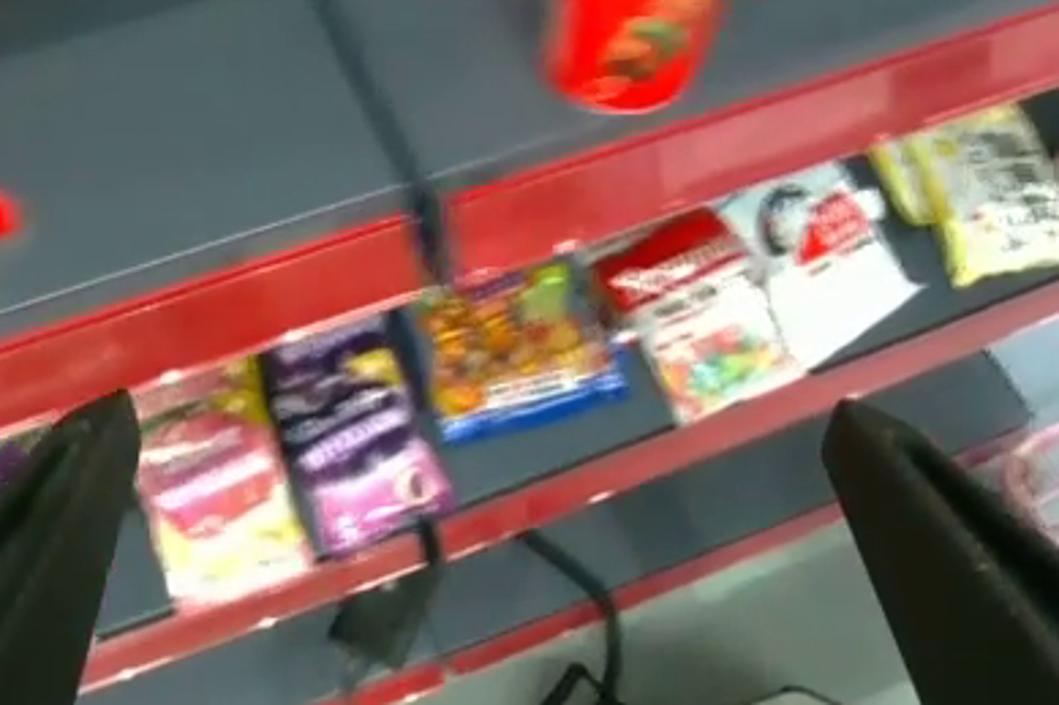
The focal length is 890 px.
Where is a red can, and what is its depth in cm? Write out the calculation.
Pixel: (635, 6)
Opposite edges: (551, 36), (711, 36)
Size in the image = 711 − 551 = 160 px
Actual size ≈ 6.3 cm
Depth = focal length × actual size / size in the image = 890 × 6.3 / 160 = 35.0 cm
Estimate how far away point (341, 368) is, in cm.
77.2
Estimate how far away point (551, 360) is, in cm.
75.7
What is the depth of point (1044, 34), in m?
0.392
